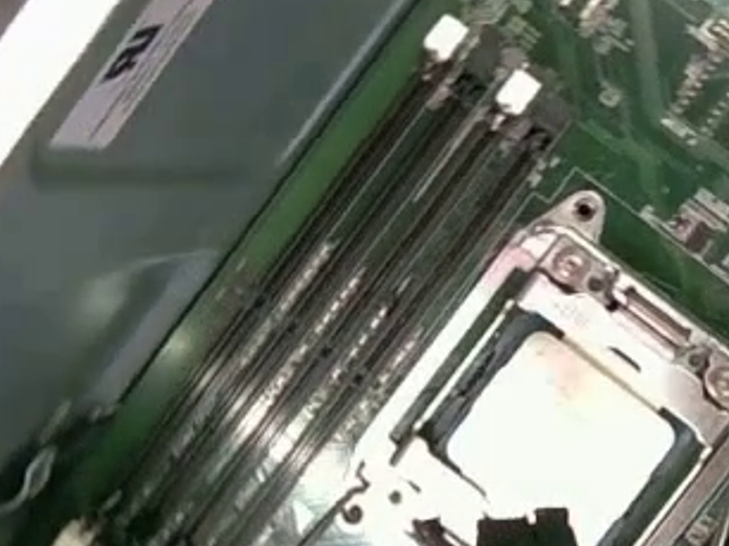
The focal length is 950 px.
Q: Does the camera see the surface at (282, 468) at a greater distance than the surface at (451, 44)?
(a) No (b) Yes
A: b
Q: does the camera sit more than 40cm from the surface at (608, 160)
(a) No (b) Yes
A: a
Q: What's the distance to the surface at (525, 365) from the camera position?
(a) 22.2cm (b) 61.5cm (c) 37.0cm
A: a
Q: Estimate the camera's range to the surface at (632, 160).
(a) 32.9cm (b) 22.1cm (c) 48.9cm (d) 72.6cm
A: b
